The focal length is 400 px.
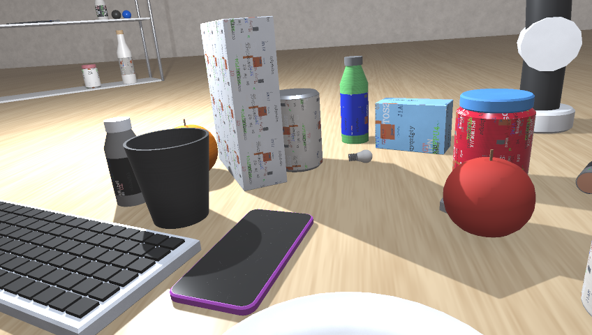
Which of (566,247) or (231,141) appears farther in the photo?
(231,141)

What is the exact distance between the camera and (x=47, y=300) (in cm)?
29.8

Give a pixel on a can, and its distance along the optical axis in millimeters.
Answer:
(301, 128), 546 millimeters

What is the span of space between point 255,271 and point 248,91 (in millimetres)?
234

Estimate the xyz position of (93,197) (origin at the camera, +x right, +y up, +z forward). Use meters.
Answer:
(-0.274, -0.040, 0.536)

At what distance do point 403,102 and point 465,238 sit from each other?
296 mm

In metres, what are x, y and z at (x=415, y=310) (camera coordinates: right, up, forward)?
(0.077, -0.092, 0.255)

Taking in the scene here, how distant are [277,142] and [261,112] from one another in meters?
0.045

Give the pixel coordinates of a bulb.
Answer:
[361, 156]

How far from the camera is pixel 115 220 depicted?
46.0 centimetres

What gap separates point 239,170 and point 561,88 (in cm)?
55.1

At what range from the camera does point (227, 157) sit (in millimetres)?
579

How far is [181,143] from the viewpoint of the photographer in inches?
18.55

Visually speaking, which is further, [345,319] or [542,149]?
[542,149]

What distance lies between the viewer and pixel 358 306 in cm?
26.6

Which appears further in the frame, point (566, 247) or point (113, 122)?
point (113, 122)

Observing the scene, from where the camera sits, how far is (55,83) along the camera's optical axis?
7.079ft

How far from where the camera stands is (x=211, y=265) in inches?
13.48

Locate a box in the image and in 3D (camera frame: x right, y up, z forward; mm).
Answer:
(414, 125), at (180, 64, 604)

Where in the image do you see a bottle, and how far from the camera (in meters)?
(354,102), 0.656 meters

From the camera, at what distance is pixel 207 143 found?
0.429m
